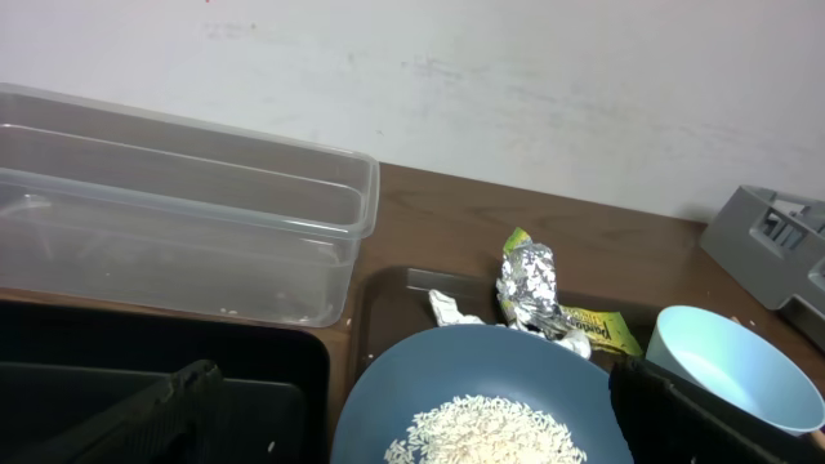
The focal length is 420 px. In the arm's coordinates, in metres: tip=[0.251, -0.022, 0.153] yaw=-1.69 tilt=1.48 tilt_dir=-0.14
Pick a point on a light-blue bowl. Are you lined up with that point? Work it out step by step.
Light-blue bowl: pixel (705, 348)
Going straight down, the gripper lands: below the picture
Offset right in the picture ≈ 0.297 m
Offset up in the picture ≈ 0.197 m
Picture right, in the arm's axes = (cos(yaw), sin(yaw)) = (cos(-1.69), sin(-1.69)) = (-0.119, -0.993)
Picture up, in the arm's axes = (-sin(yaw), cos(yaw)) = (0.993, -0.119)
Move = offset right × picture right + offset up × picture up = 0.297 × (-0.119, -0.993) + 0.197 × (0.993, -0.119) = (0.160, -0.318) m
New position = tip + move = (0.251, -0.022) + (0.160, -0.318) = (0.411, -0.340) m
Distance to move = √(0.160² + (-0.318)²) = 0.356 m
Lined up (within 0.02 m)? 0.356 ≥ 0.02, so no
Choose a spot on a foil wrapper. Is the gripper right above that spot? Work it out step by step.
Foil wrapper: pixel (525, 285)
Going straight down, the gripper lands: below the picture
Offset right in the picture ≈ 0.129 m
Offset up in the picture ≈ 0.225 m
Picture right, in the arm's axes = (cos(yaw), sin(yaw)) = (cos(-1.69), sin(-1.69)) = (-0.119, -0.993)
Picture up, in the arm's axes = (-sin(yaw), cos(yaw)) = (0.993, -0.119)
Move = offset right × picture right + offset up × picture up = 0.129 × (-0.119, -0.993) + 0.225 × (0.993, -0.119) = (0.208, -0.155) m
New position = tip + move = (0.251, -0.022) + (0.208, -0.155) = (0.459, -0.177) m
Distance to move = √(0.208² + (-0.155)²) = 0.259 m
Lined up (within 0.02 m)? 0.259 ≥ 0.02, so no
